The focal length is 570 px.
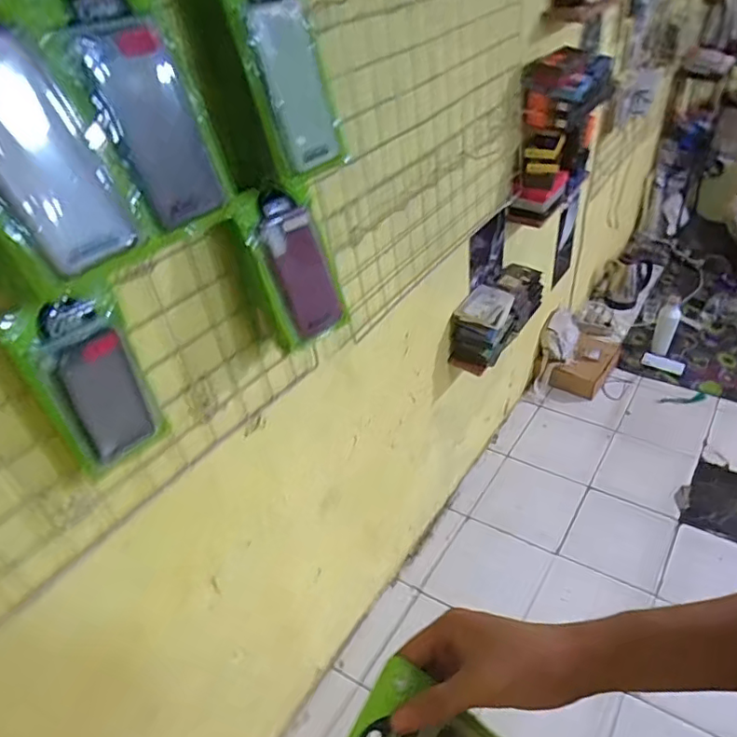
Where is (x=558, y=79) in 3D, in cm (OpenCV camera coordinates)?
(42.6, -63.3, 129.2)

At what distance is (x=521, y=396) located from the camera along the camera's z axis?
2048 millimetres

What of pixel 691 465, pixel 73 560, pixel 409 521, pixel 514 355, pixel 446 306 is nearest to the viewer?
pixel 73 560

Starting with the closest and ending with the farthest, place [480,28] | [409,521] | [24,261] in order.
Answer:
[24,261], [480,28], [409,521]

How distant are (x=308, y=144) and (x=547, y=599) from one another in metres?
1.270

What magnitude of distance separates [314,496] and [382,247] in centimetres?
49.2

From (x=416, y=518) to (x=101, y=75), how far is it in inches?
50.84

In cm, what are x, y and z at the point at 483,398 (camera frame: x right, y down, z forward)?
(40.4, 10.7, 195.6)

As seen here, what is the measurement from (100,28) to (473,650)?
1.878 feet

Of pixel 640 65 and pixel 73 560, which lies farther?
pixel 640 65

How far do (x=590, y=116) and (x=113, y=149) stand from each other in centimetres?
129.0

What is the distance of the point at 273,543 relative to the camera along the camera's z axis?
1.055 metres

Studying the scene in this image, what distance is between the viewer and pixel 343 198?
95.6 centimetres

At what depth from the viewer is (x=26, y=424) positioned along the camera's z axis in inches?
25.69

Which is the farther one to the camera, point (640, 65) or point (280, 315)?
point (640, 65)

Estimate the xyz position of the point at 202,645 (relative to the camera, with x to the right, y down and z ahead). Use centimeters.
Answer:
(-29.5, 50.0, 102.7)

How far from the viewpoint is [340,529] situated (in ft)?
3.999

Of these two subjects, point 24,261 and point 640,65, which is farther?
point 640,65

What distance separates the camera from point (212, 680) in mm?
1058

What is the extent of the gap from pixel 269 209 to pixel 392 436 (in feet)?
2.243

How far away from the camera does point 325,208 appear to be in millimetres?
902

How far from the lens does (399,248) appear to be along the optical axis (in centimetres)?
112.1

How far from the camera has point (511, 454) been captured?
73.30 inches
